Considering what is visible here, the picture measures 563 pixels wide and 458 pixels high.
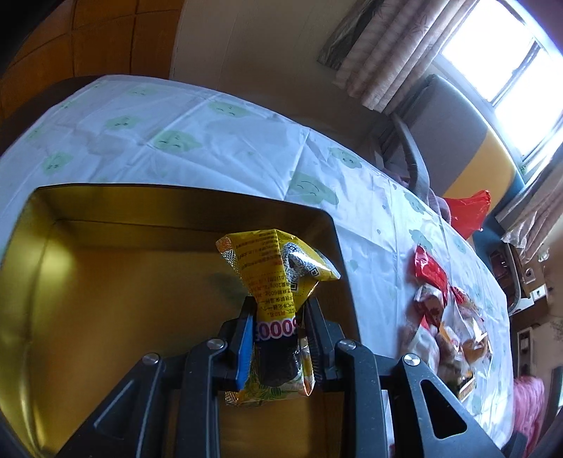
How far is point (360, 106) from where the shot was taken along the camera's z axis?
0.952 m

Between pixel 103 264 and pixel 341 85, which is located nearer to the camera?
pixel 103 264

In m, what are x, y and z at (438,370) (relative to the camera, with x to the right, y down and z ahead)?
(0.220, 0.173, 0.200)

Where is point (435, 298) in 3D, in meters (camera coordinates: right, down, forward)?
(0.202, 0.069, 0.221)

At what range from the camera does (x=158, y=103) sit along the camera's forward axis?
0.254 m

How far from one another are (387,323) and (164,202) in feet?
0.809

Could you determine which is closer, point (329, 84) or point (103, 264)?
point (103, 264)

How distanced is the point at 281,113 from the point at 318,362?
1.363 m

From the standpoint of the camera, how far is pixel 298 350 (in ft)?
0.326

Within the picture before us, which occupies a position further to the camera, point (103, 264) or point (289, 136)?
point (289, 136)

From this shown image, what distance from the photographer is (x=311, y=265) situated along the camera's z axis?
0.384 feet

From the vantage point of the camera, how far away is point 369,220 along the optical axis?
0.272 metres

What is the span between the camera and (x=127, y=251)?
15.2 cm

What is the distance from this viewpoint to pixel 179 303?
0.151 meters

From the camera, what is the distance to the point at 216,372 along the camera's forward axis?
66mm

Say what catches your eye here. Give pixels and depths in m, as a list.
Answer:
- yellow snack packet (277, 282): 0.106 m
- gold box (105, 282): 0.134 m

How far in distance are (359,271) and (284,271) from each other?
0.147m

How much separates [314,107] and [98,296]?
4.239 feet
